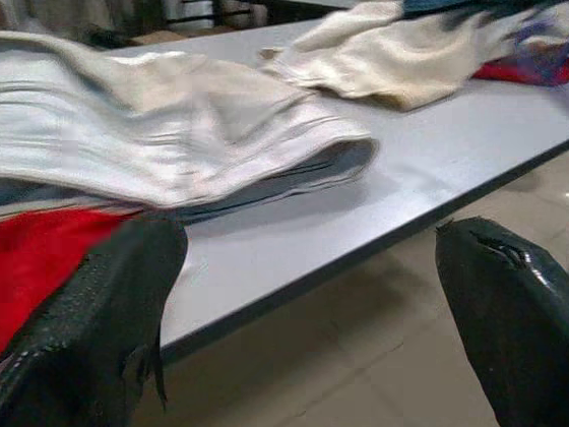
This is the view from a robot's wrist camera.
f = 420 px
Tell me how far into the scene pixel [381, 208] sits, measured from the camera.
about 12.5 inches
Could you estimate how far pixel [75, 215] is from the camera?
about 9.0 inches
Looking at this photo, is pixel [122, 380] or pixel [237, 109] farther from where the picture was taken?
pixel [237, 109]
So how far is pixel [210, 68] from pixel [553, 387]?
about 16.7 inches
Can you tell if pixel [154, 273] is closer to the camera than pixel [210, 68]?
yep
Checking: how far is pixel [553, 387] from my camera right now?
about 2.5 inches
Measure pixel [154, 273] to pixel [237, 109], straight line.
about 12.4 inches
